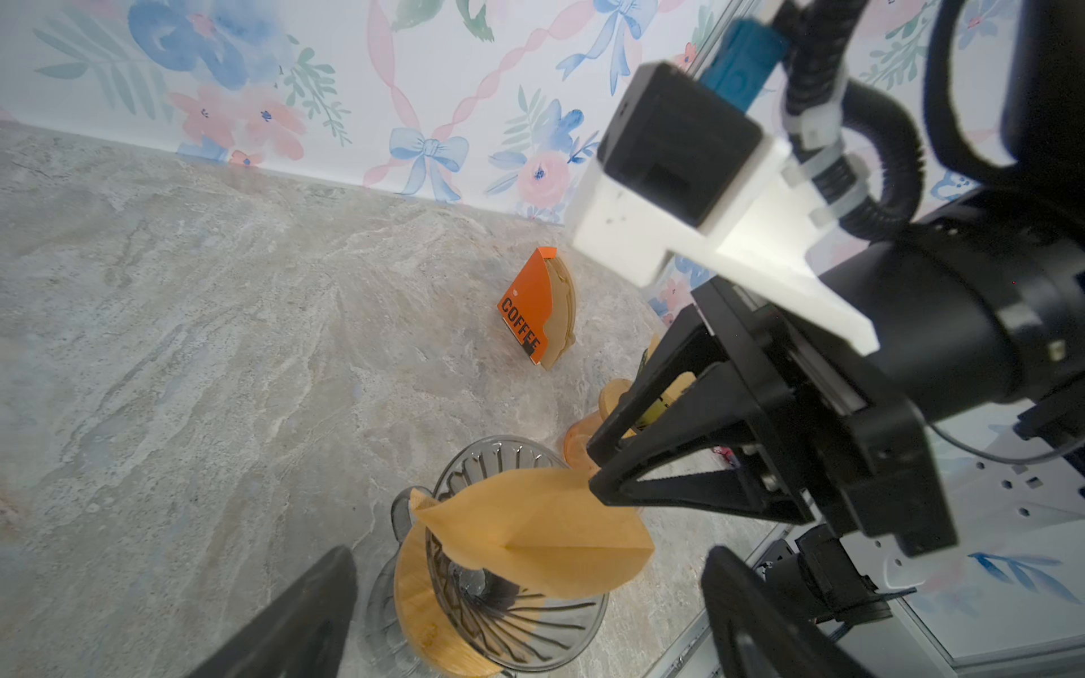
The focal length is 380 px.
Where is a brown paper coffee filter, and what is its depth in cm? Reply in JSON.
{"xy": [525, 526], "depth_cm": 17.6}
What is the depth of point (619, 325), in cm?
76.4
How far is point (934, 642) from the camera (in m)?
0.598
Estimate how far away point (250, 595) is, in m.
0.267
